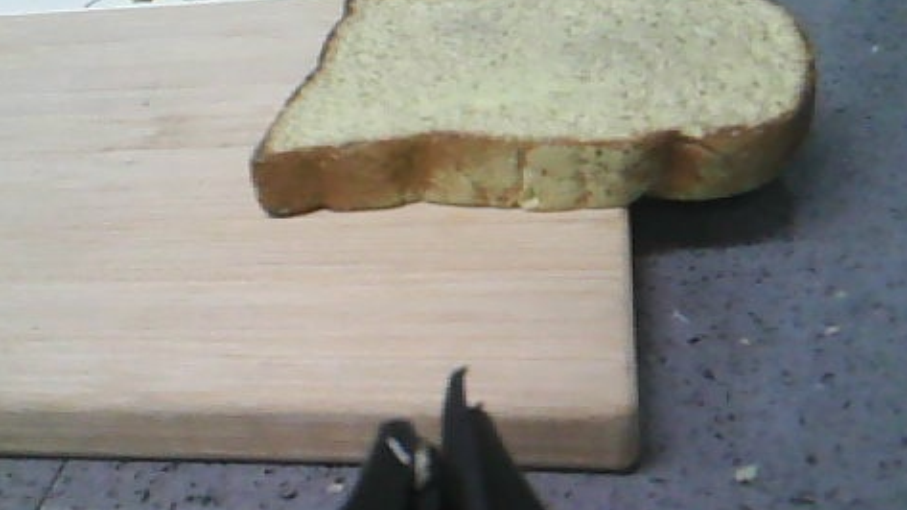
- with the bread slice as reference, is the wooden cutting board located at <52, 271> up or down in the image
Return JSON.
- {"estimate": "down"}
- Horizontally in the image, which side of the bread slice is the gripper on? Return JSON.
- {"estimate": "left"}
- Which direction must the wooden cutting board located at <52, 271> be moved, horizontally, to be centred in the photograph? Return JSON.
- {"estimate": "right"}
